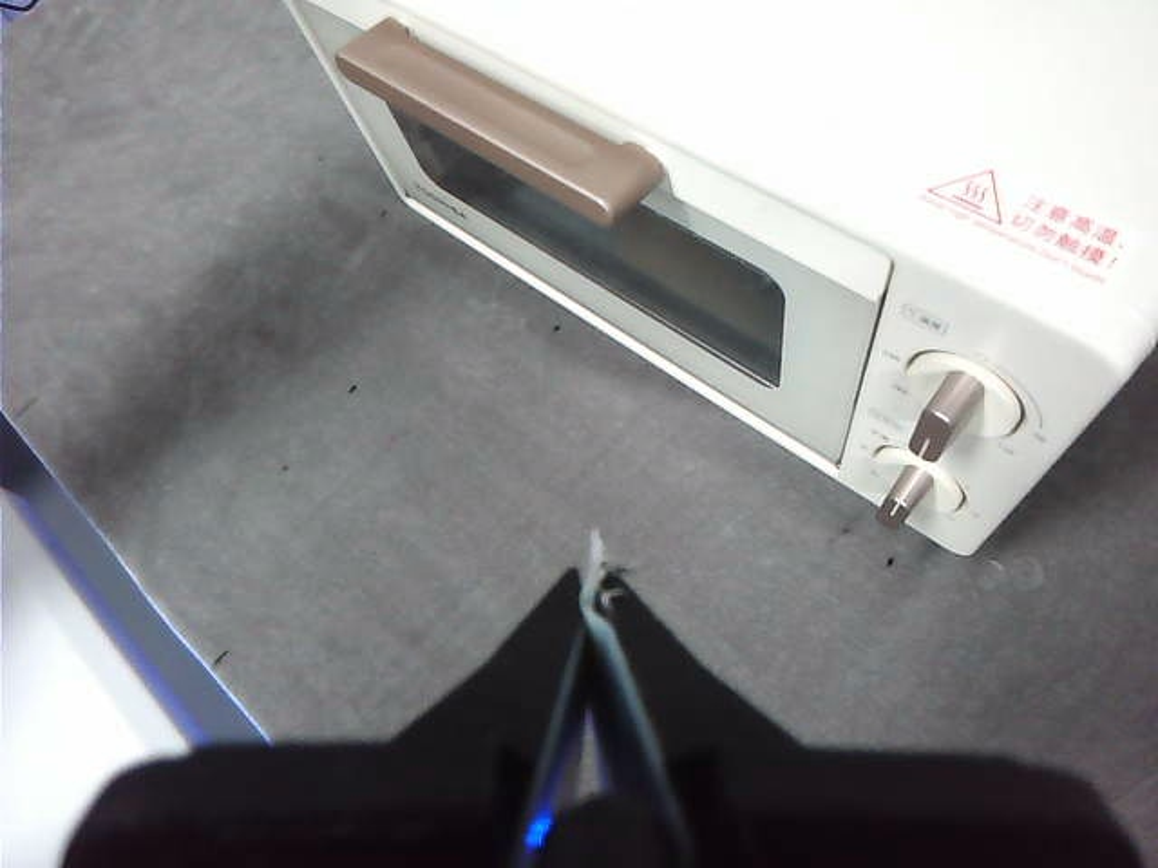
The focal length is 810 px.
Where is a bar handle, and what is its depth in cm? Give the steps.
Position in the image: (597, 176)
Edges: (479, 154), (512, 91)
Apparent size = sqrt((512 - 479)**2 + (154 - 91)**2) = 71 px
Physical size ~ 2.3 cm
Depth = focal length * physical size / apparent size = 810 * 2.3 / 71 = 26.2 cm
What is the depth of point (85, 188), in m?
0.561
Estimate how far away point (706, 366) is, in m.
0.373
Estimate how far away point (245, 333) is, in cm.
49.1
